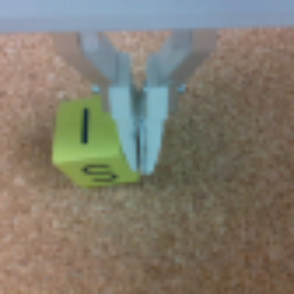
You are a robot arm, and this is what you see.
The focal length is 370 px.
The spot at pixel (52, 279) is 0.0 inches above the table.
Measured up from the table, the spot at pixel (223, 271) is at 0.0 inches.
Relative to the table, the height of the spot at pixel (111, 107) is 2.5 inches.
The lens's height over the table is 7.5 inches.
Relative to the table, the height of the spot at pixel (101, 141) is 1.9 inches.
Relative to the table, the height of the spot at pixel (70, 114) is 1.9 inches.
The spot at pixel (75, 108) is 1.9 inches above the table.
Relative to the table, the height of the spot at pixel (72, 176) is 0.7 inches.
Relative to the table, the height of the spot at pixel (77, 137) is 1.9 inches.
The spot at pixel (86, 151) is 1.9 inches above the table.
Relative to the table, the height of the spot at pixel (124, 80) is 2.8 inches.
